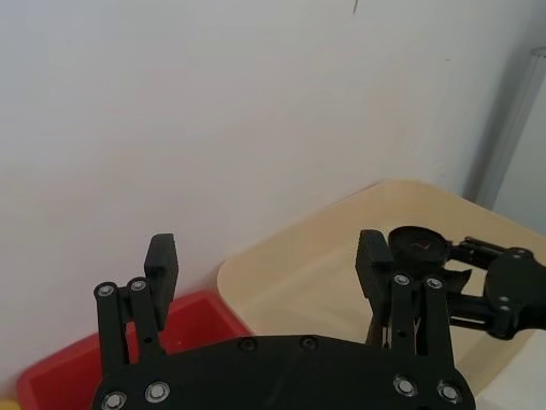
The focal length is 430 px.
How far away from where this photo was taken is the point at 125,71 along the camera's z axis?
29.1 cm

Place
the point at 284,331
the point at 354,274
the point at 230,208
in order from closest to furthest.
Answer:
the point at 230,208 → the point at 284,331 → the point at 354,274

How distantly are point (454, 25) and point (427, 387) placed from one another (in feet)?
1.826

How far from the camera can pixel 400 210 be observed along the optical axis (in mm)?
613

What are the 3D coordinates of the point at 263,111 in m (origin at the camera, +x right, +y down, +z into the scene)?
(-0.009, -0.086, 0.393)

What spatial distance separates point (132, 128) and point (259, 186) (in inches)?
6.12

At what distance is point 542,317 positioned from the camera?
0.906 feet

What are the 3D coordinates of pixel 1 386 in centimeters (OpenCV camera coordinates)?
(-22.1, 14.8, 33.0)

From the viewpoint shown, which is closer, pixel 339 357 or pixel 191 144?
pixel 339 357

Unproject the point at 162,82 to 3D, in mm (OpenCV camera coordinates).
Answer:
(-82, -91, 313)

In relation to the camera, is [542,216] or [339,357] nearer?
[339,357]

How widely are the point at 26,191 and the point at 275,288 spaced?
303 mm

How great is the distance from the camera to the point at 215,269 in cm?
44.3

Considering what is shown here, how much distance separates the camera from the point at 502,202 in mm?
821

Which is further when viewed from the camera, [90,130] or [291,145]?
[291,145]

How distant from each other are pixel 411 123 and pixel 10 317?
0.510 metres

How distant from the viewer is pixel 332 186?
1.710ft

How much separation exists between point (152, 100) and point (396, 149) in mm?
371

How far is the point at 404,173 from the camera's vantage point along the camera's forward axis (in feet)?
2.068

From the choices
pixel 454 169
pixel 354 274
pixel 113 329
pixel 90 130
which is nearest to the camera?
pixel 113 329

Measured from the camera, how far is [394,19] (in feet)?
1.515

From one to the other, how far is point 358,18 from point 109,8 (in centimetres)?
25.1

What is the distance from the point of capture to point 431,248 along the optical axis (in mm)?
339
